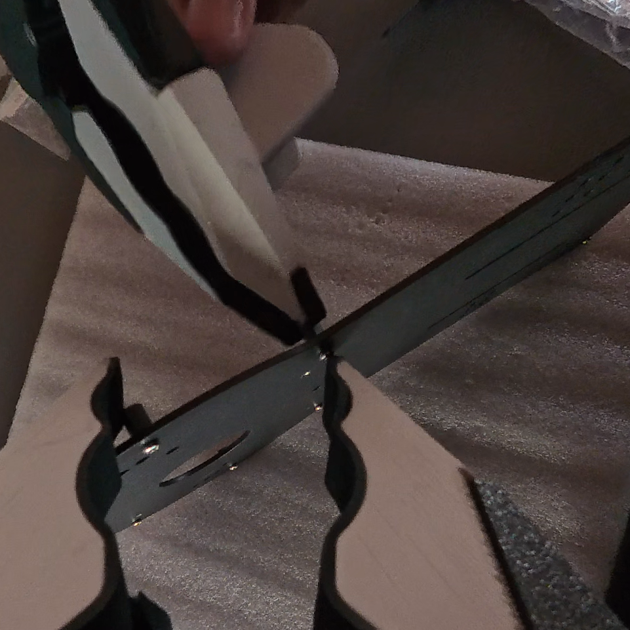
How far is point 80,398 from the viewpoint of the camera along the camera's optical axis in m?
0.105

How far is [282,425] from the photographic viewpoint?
9.31 inches

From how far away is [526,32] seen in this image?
31.9 centimetres

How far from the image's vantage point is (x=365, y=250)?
0.291m

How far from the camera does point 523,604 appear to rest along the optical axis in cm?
7.0

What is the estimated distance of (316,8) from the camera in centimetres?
33.0

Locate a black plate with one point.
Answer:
(484, 261)

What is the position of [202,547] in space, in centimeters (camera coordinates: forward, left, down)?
(25.2, 6.0, 12.3)

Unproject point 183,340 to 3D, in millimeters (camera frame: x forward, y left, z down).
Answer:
(281, 74, 17)

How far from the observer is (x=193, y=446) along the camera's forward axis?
0.155 metres

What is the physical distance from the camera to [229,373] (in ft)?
0.904
